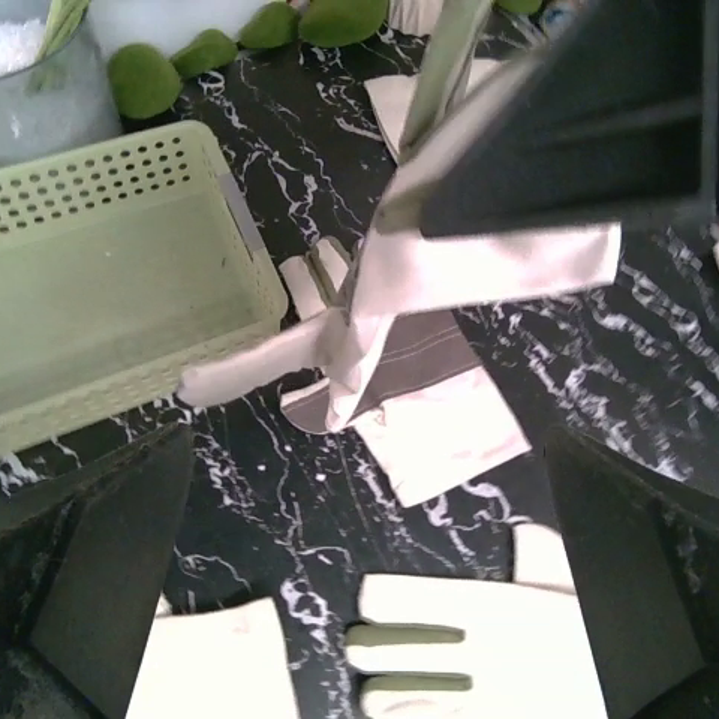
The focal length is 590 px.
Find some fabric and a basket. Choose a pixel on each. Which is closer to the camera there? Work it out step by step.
Fabric: pixel (213, 665), depth ≈ 40.7 cm
Basket: pixel (84, 273), depth ≈ 52.3 cm
Depths: 40.7 < 52.3
Closer to the camera: fabric
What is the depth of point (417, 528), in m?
0.478
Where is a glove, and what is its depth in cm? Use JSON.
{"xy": [450, 647], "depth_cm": 43.7}
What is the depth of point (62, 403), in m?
0.411
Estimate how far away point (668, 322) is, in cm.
58.5
